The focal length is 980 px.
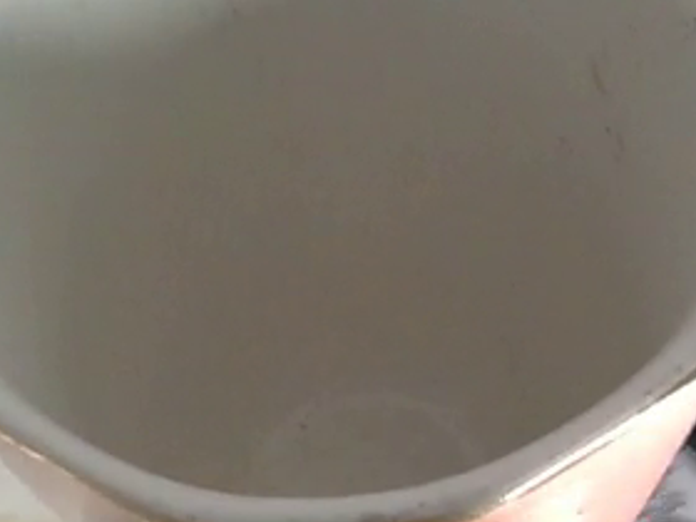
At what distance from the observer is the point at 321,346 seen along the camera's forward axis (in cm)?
14.6

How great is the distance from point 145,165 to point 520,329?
0.178 feet

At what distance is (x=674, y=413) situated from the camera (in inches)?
3.06

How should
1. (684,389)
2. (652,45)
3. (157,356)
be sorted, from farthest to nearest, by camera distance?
(157,356), (652,45), (684,389)

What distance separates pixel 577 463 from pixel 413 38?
0.222ft

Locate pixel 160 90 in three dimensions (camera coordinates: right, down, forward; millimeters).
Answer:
(-22, -20, 115)

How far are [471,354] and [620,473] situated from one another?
0.207 feet

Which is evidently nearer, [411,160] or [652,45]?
[652,45]

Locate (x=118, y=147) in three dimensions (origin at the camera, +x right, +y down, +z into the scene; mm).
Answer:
(-26, -13, 113)

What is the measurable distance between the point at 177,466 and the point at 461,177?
0.176 ft

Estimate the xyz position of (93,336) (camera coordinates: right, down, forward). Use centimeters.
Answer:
(-2.9, 0.9, 11.2)

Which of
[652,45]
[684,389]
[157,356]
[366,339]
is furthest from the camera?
[366,339]

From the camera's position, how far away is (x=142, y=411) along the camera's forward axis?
12.3 centimetres

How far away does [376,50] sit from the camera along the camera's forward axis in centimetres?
12.3

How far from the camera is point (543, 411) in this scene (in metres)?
0.131

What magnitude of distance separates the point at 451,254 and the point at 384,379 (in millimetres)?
24

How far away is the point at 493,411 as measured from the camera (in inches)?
5.49

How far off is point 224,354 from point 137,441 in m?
0.020

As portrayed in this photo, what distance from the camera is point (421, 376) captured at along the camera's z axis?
146 millimetres

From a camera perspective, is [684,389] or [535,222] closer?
[684,389]

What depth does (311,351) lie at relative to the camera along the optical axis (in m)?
0.146

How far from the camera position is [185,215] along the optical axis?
0.410ft
